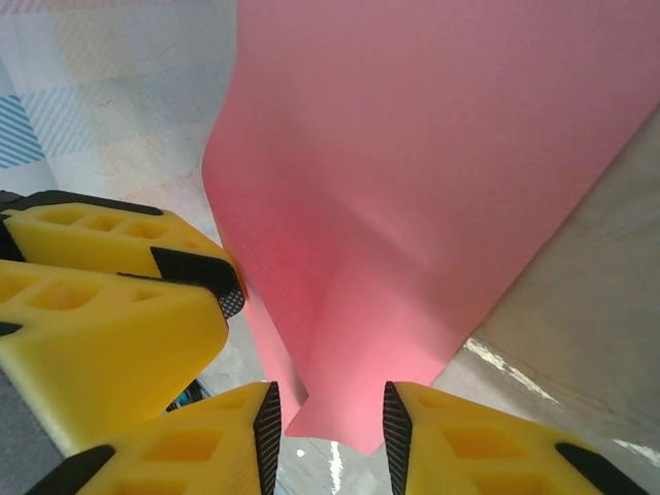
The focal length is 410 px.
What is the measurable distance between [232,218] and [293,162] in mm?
51

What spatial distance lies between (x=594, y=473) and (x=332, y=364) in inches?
3.86

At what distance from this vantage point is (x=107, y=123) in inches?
9.49

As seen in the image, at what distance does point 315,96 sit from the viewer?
9.8cm

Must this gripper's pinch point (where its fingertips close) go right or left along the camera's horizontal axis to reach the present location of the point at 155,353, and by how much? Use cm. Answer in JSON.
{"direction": "left", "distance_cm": 3.6}

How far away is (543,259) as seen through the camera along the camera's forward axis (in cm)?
7.2

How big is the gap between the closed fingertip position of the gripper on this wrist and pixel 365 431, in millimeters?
64

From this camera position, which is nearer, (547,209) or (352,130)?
(547,209)

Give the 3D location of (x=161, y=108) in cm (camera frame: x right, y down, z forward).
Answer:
(-7.0, -6.0, 17.2)

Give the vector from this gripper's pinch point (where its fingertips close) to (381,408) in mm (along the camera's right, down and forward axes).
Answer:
(17, 18, 41)

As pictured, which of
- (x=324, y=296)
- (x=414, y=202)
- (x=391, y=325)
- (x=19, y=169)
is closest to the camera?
(x=414, y=202)

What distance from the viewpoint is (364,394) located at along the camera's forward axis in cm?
13.9

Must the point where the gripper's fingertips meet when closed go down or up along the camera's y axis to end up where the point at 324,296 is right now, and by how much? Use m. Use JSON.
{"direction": "up", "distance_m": 0.020}

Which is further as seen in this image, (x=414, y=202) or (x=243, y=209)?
(x=243, y=209)

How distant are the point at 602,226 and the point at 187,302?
7.8 cm

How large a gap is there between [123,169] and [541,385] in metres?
0.26

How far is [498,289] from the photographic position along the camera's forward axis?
81 millimetres

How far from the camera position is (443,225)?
0.09 metres

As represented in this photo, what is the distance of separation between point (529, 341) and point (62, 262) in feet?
0.38

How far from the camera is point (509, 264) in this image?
7.7cm

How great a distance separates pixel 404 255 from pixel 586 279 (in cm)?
3.9

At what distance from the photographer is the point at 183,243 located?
0.354ft

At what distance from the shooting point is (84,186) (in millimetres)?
394

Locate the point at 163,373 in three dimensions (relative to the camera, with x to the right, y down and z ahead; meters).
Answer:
(-0.034, 0.026, 0.085)

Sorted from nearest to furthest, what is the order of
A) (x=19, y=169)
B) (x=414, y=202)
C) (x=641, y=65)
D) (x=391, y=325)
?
1. (x=641, y=65)
2. (x=414, y=202)
3. (x=391, y=325)
4. (x=19, y=169)

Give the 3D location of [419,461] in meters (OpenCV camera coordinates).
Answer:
(0.014, 0.032, 0.061)

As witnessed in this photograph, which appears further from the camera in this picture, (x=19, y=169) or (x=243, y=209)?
(x=19, y=169)
